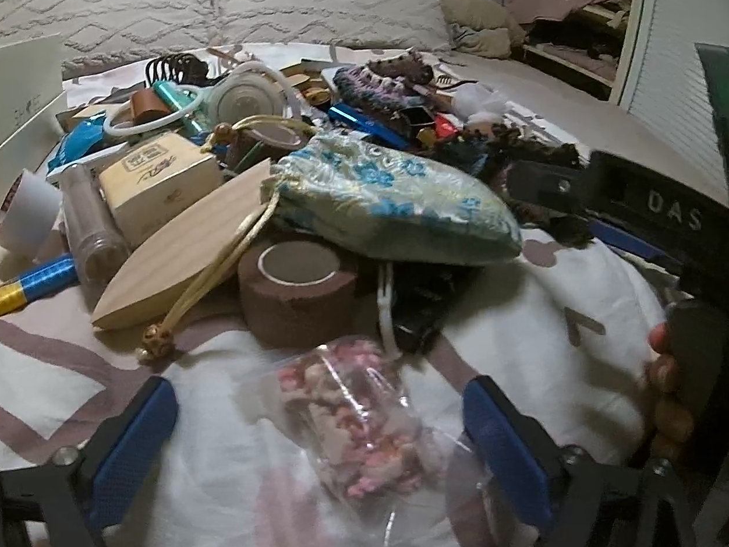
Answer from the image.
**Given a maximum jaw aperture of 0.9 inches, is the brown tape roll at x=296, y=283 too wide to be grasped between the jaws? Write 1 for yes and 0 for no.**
1

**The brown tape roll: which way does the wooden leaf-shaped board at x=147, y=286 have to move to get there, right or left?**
right

